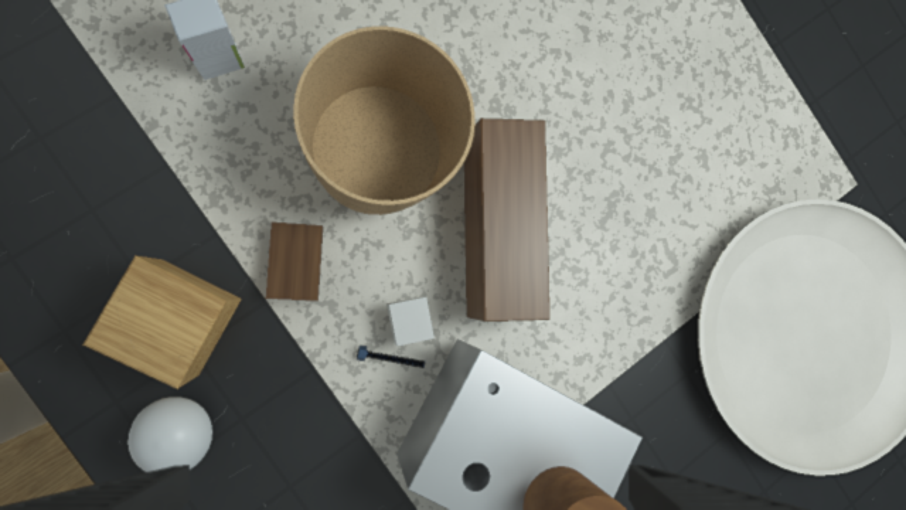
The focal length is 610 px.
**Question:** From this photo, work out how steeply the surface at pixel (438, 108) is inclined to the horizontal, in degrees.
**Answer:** 86 deg

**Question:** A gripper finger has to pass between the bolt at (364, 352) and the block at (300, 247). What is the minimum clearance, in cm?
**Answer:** 3.5 cm

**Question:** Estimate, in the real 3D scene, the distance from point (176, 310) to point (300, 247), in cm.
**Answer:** 7.2 cm

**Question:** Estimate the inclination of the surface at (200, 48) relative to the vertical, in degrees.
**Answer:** 0 deg

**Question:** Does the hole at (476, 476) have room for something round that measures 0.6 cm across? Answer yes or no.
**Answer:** yes

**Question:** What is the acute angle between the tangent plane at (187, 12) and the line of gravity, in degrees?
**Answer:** 90 deg

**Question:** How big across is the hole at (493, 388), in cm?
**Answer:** 0.6 cm

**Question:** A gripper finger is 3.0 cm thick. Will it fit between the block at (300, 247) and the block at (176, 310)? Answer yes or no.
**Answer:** no

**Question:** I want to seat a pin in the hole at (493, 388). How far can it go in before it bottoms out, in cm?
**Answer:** 0.6 cm

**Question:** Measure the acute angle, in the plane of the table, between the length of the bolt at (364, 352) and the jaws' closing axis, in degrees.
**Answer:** 12 deg

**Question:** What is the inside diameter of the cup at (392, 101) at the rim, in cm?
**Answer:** 8.0 cm

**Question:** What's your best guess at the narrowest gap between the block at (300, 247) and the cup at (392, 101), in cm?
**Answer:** 1.6 cm

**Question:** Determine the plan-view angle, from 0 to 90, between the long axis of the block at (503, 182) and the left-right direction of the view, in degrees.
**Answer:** 89 deg

